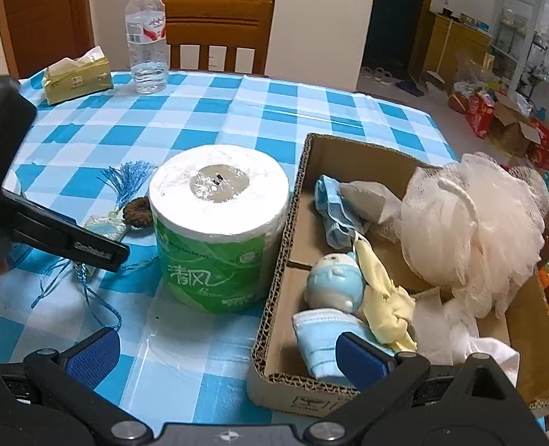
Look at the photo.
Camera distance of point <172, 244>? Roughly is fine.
Its depth is about 22 centimetres.
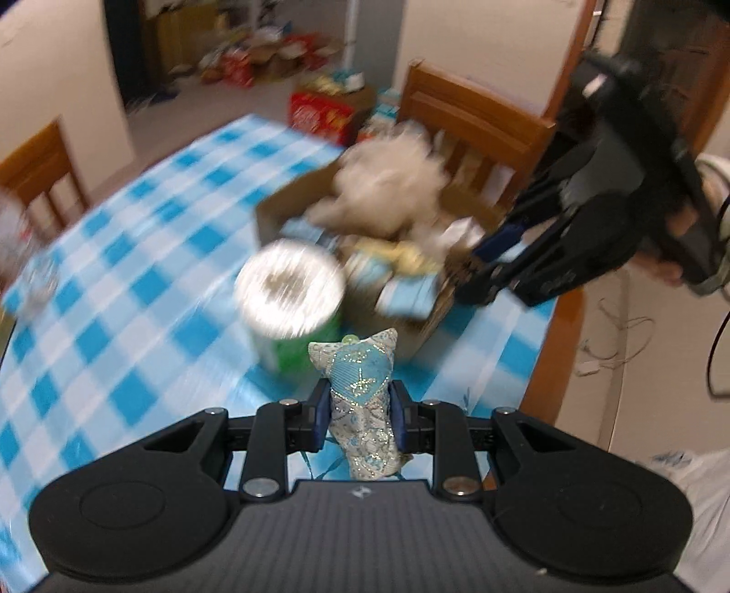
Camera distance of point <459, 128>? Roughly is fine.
Its depth is about 73 centimetres.
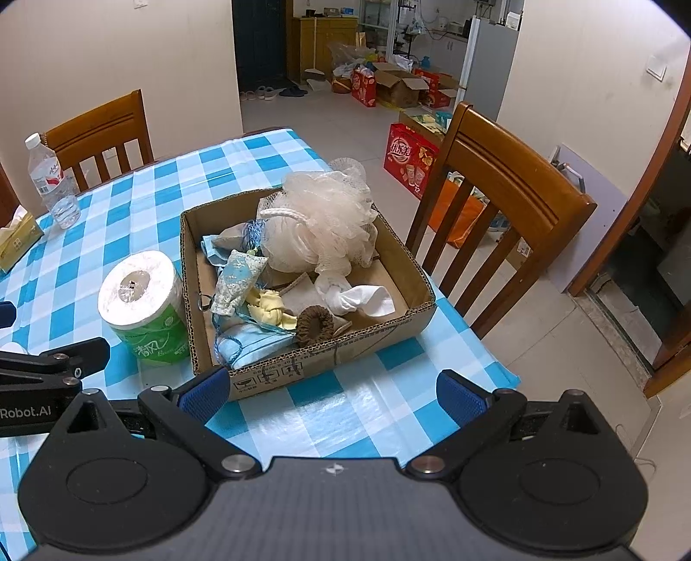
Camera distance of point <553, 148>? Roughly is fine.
Its depth is about 121 centimetres.
